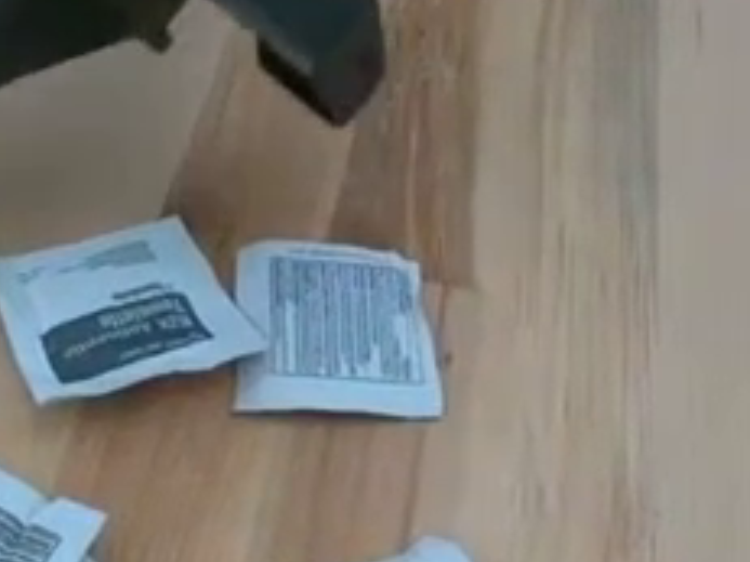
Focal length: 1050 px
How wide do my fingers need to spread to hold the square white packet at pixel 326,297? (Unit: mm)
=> 43 millimetres.
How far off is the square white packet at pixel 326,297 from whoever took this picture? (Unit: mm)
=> 261 millimetres.
